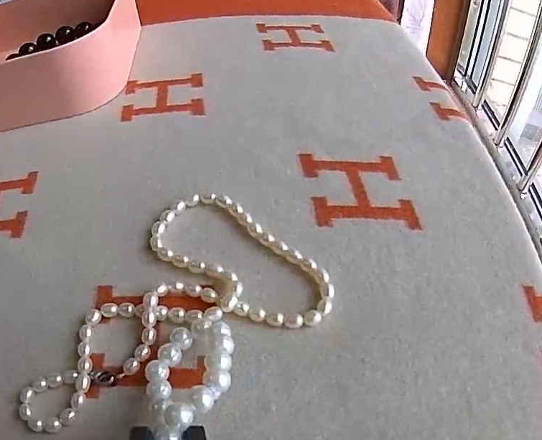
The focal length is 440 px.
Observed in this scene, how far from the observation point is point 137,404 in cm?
12.8

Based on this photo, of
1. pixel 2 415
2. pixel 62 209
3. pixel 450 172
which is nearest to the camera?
pixel 2 415

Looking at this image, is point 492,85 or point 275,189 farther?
point 492,85

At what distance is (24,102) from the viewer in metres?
0.217

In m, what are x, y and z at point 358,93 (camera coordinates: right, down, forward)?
(0.052, -0.073, 0.243)

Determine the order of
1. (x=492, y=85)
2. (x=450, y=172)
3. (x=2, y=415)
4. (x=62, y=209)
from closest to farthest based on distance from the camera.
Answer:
(x=2, y=415) → (x=62, y=209) → (x=450, y=172) → (x=492, y=85)

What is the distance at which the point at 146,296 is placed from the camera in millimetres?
150

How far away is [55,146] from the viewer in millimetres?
214

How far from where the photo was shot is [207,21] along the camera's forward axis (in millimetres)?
306

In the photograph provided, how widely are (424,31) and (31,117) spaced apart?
2.286ft

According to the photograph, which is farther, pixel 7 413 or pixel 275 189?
pixel 275 189

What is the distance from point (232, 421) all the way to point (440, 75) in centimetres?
100.5

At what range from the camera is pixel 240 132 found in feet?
0.709

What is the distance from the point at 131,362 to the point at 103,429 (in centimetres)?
2.5

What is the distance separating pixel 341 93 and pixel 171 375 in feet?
0.588

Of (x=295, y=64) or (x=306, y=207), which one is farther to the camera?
(x=295, y=64)

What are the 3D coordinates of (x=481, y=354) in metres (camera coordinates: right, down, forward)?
(0.080, 0.044, 0.145)

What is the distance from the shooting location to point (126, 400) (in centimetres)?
12.9

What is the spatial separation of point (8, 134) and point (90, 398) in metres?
0.176

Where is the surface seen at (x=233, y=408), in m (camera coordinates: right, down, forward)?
(-0.011, 0.059, 0.129)

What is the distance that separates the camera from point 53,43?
0.285 metres

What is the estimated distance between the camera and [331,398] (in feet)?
0.436

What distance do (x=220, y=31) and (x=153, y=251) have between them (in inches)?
7.66
